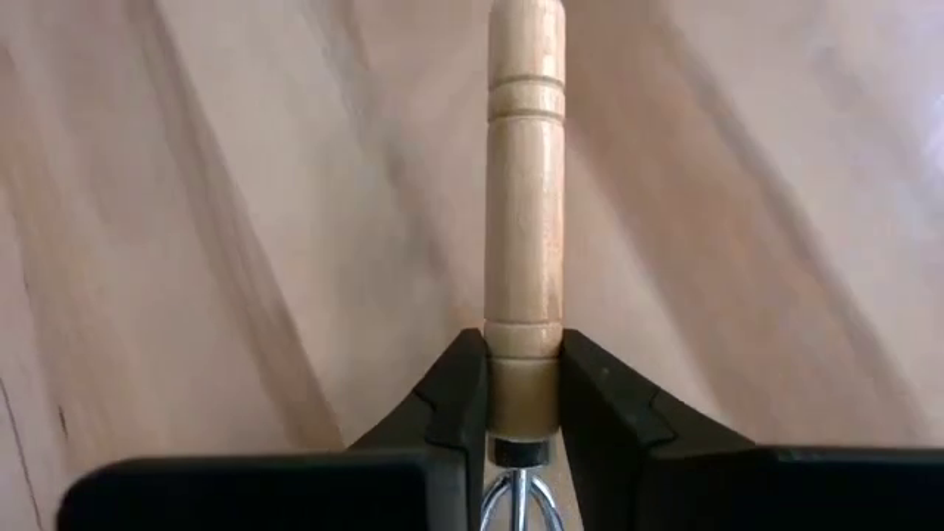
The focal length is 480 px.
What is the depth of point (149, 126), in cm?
13.8
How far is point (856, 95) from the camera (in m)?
0.13
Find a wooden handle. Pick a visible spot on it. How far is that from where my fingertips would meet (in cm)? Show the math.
Where the fingertips would meet: at (527, 346), depth ≈ 10.9 cm
Wooden handle: at (525, 22), depth ≈ 9.6 cm
Forward = object depth - fingertip depth = 9.6 - 10.9 = -1.3 cm
Right of the fingertips ≈ -0.2 cm
Down from the fingertips ≈ -6.7 cm
Total distance = √(forward² + right² + down²) = √((-1.3)² + (-0.2)² + (-6.7)²) = 6.8 cm
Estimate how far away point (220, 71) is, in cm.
13.9
